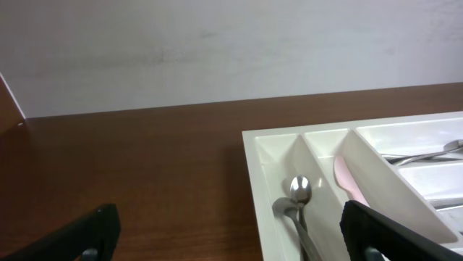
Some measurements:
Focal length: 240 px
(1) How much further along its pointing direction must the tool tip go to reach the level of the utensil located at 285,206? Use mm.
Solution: I'd say 158 millimetres.
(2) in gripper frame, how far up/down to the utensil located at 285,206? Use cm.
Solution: Go 14.8 centimetres down.
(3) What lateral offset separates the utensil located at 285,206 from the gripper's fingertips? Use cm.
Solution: Looks like 6.8 centimetres right.
